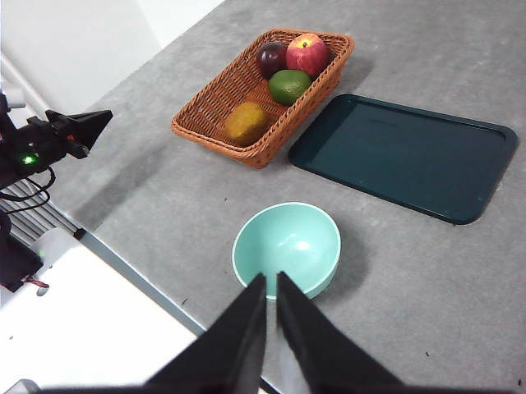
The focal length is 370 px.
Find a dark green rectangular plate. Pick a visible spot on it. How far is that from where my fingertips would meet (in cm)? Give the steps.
Where the fingertips would meet: at (272, 284), depth ≈ 12.3 cm
Dark green rectangular plate: at (403, 154), depth ≈ 50.0 cm
Ahead = object depth − fingertip depth = 50.0 − 12.3 = 37.7 cm
Right of the fingertips ≈ 18.0 cm
Down from the fingertips ≈ -8.5 cm
Distance = √(ahead² + right² + down²) = √(37.7² + 18.0² + (-8.5)²) = 42.6 cm
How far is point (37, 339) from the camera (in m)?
0.480
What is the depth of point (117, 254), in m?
0.534
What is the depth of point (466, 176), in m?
0.450
